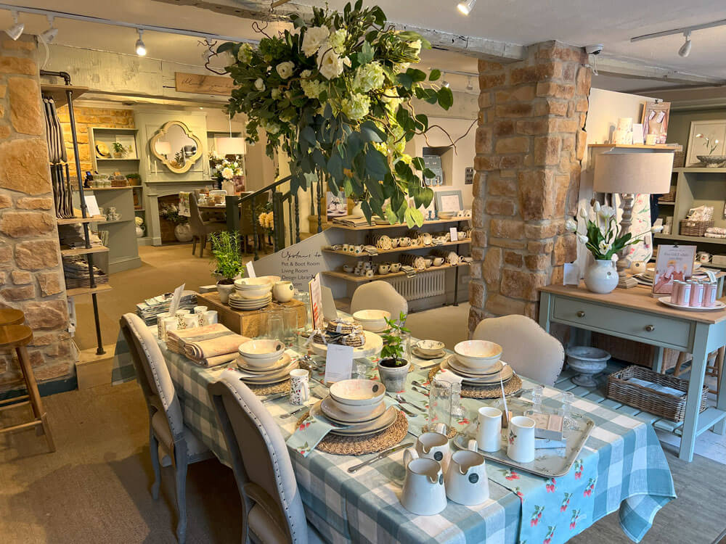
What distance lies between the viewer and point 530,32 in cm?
287

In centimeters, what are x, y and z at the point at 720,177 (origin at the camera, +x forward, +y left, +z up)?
(508, -355, 94)

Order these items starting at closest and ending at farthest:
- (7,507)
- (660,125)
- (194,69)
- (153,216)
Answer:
(7,507)
(660,125)
(194,69)
(153,216)

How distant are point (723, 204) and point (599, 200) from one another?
251cm

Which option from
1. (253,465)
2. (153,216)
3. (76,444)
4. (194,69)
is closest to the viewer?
(253,465)

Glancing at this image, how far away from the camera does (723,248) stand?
203 inches

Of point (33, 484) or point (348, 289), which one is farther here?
point (348, 289)

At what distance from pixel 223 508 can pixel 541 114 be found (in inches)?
110

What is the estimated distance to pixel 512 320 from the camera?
2.22 m

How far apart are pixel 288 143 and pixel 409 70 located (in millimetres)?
404

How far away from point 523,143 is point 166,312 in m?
2.35

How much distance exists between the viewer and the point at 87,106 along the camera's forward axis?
833 centimetres

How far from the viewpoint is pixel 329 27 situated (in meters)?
1.32

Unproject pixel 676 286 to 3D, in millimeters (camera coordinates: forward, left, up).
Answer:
(2734, -1676, -79)

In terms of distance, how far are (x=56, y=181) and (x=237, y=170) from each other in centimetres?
647

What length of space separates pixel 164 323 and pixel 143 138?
7.62m

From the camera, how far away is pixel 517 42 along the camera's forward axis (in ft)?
10.2

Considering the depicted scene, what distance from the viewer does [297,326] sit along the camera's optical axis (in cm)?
246

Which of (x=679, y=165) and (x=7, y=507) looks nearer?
(x=7, y=507)

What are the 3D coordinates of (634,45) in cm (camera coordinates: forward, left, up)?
(329, -174, 146)

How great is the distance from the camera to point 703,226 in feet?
16.5

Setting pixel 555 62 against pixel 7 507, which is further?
pixel 555 62

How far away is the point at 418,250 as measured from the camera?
18.7 feet
